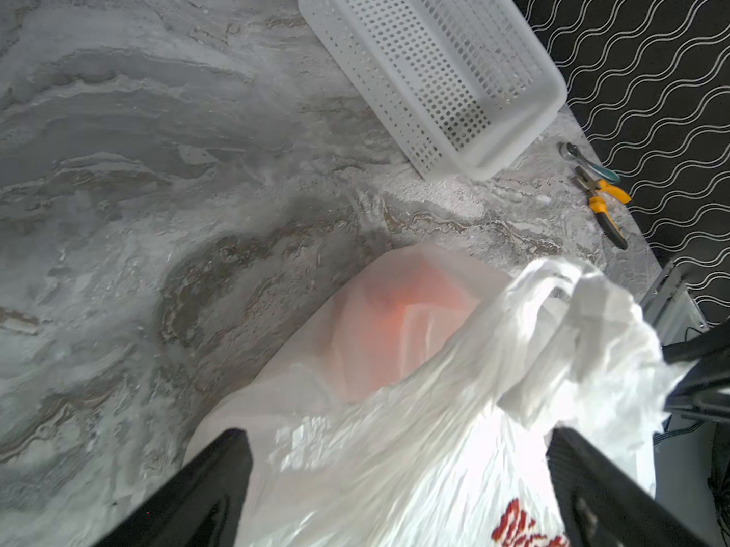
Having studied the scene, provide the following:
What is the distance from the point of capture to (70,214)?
0.315m

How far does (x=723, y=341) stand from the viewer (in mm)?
115

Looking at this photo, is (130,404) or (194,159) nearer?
(130,404)

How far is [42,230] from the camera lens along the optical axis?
0.307 meters

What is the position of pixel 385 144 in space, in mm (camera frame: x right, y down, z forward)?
(28, -161, 443)

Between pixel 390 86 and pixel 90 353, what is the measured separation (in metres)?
0.357

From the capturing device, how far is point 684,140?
530mm

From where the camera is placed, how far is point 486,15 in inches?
18.21

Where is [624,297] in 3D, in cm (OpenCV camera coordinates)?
(10.1, 0.9, 12.4)

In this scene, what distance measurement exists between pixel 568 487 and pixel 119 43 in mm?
477

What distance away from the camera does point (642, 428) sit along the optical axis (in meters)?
0.129

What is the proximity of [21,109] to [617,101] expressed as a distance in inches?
33.07

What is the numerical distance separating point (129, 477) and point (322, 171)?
1.022 ft

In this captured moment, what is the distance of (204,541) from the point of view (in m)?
0.088

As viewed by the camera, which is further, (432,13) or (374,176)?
(432,13)

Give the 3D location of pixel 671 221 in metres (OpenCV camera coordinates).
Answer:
(0.601, -0.096, 0.602)

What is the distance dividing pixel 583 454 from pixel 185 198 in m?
0.366

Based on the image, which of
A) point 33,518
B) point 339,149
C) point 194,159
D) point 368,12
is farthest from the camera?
point 368,12

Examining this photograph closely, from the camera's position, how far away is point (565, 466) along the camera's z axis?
8.7cm

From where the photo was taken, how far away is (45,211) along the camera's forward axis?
1.017ft

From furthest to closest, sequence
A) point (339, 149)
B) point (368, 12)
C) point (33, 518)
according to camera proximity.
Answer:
point (368, 12) > point (339, 149) > point (33, 518)

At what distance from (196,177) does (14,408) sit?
8.41 inches
